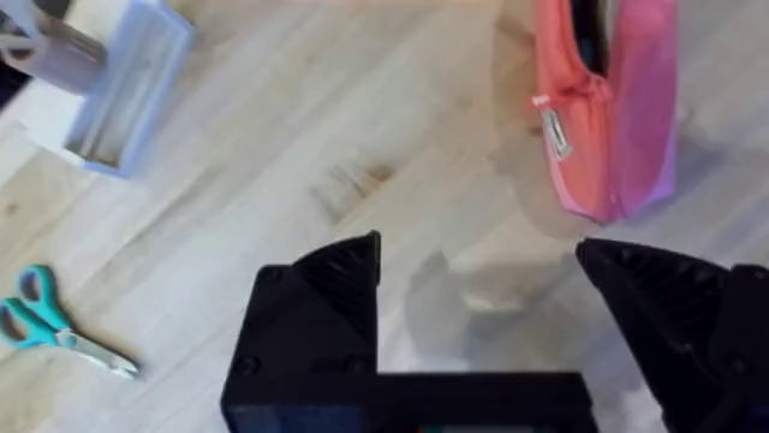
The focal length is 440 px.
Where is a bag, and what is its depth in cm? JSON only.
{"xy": [607, 89], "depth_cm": 25.5}
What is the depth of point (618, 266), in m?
0.191
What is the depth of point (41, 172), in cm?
51.3
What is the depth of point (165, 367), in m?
0.421
